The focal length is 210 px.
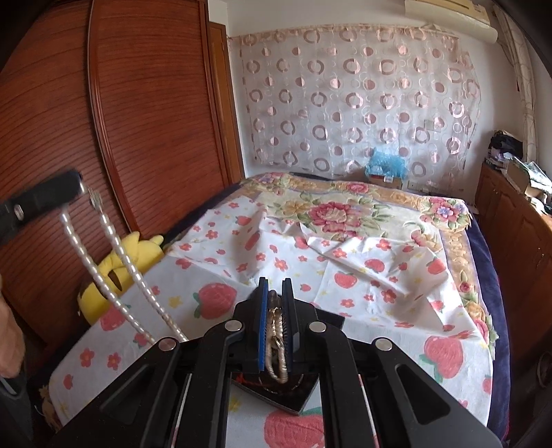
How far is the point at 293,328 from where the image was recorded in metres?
0.08

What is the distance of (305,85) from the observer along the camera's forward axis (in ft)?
5.19

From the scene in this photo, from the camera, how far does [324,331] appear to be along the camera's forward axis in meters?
0.08

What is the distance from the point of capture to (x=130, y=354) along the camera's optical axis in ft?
0.82

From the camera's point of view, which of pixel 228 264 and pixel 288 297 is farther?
pixel 228 264

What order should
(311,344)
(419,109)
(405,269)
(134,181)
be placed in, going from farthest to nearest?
(419,109) > (134,181) > (405,269) > (311,344)

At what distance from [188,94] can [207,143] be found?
32.7 cm

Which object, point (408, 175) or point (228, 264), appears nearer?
point (228, 264)

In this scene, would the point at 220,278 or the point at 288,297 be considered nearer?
the point at 288,297

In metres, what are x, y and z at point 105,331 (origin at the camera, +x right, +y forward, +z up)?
(-0.330, 0.279, -0.192)

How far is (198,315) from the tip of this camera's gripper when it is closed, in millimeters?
251

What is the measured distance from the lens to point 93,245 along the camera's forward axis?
0.65m

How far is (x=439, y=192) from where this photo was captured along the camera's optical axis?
149.8 cm

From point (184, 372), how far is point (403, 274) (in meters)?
0.76

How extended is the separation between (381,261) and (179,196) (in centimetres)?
100.3

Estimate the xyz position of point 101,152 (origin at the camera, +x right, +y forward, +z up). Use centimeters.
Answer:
(-68.2, 58.3, 31.6)

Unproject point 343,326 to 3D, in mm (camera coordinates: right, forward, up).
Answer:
(100, 276, -137)

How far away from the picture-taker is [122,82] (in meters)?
0.54

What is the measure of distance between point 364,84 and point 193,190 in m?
1.61

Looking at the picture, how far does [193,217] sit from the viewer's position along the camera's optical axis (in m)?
1.03

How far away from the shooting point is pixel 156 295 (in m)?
0.36

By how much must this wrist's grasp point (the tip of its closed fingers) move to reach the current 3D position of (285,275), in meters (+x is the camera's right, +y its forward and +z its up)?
(0.032, 0.558, -0.105)

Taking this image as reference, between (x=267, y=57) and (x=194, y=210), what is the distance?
164.5 centimetres

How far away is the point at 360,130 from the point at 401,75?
0.67 meters

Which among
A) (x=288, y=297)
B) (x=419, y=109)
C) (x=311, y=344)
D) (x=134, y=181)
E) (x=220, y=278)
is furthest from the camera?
(x=419, y=109)

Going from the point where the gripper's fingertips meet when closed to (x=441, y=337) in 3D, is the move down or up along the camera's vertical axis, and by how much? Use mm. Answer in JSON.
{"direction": "down", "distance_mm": 124}

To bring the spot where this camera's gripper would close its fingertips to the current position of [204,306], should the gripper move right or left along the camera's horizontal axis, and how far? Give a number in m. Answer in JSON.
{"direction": "left", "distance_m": 0.121}
